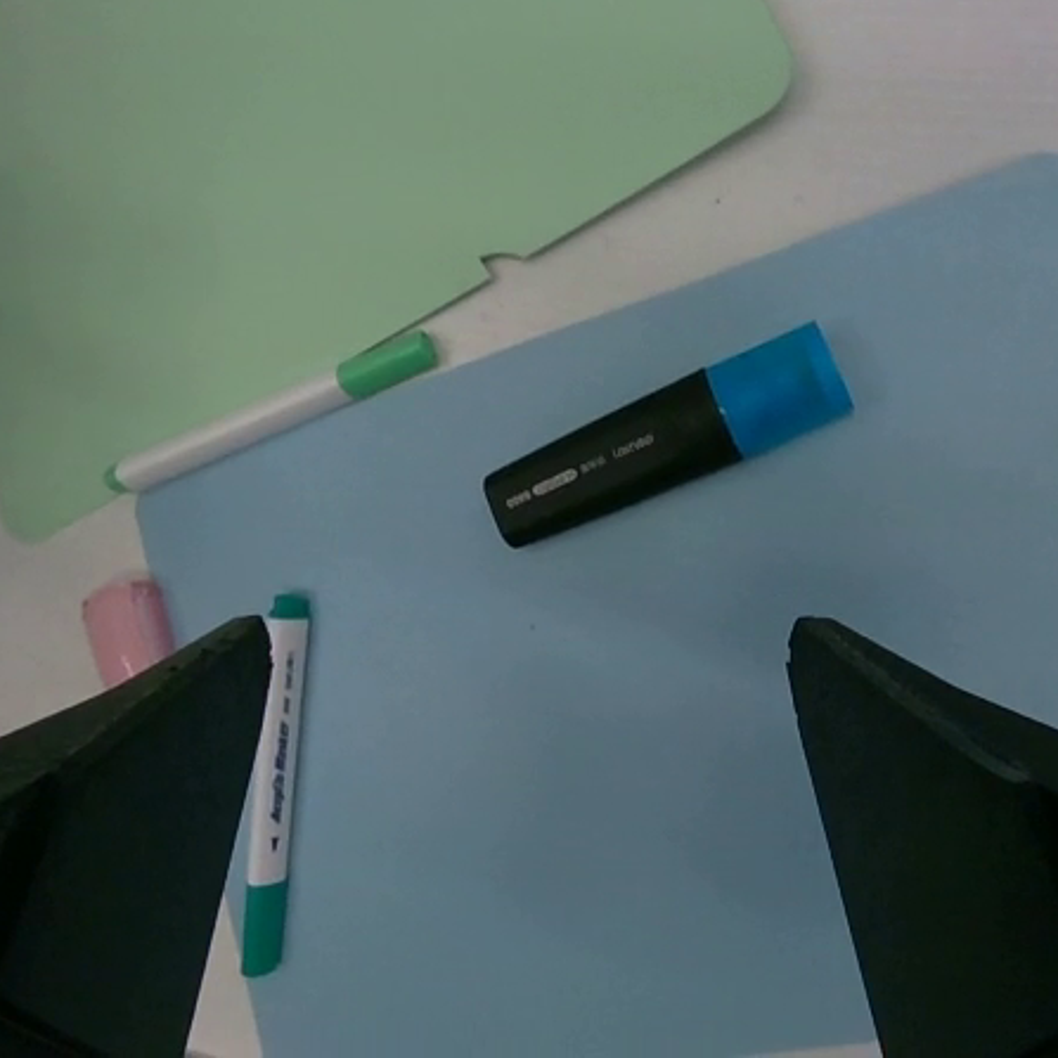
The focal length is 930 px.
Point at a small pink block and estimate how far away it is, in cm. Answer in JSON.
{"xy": [126, 623], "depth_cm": 31.0}
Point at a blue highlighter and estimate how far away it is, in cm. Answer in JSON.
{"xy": [671, 436], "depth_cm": 25.4}
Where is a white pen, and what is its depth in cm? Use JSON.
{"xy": [280, 408], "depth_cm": 30.1}
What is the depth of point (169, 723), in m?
0.108
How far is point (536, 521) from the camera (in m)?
0.270
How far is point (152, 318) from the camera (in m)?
0.322
